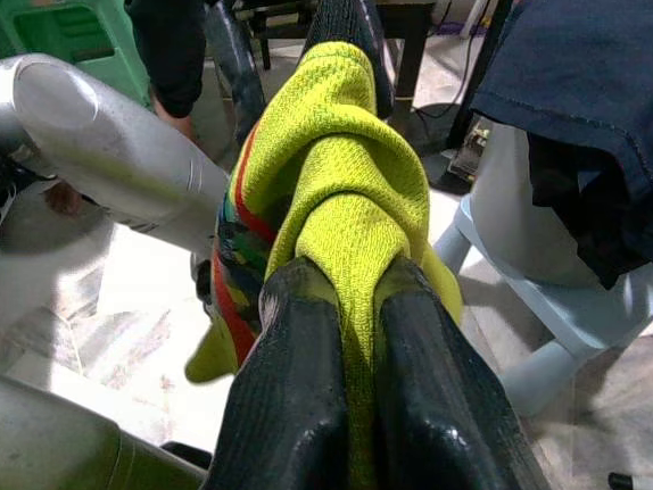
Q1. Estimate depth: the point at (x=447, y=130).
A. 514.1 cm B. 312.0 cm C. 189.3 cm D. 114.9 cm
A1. D

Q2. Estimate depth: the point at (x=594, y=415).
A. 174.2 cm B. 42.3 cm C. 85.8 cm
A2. C

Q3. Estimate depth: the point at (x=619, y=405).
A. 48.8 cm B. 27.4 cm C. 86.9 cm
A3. C

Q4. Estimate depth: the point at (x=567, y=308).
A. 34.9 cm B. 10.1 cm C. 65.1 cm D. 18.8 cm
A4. C

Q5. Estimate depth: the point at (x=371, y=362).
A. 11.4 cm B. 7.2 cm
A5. B

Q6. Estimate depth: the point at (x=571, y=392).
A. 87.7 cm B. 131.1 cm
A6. A

